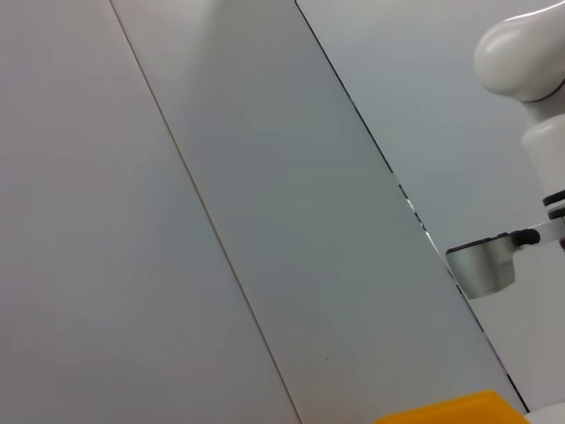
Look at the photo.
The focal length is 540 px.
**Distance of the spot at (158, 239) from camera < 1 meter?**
yep

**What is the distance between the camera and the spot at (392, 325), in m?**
about 0.788 meters

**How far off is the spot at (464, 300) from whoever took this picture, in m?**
about 0.908 meters

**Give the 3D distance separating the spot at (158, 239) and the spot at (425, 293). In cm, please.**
about 44.8 centimeters

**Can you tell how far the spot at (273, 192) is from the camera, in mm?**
about 788 millimeters

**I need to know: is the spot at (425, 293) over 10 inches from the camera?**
yep

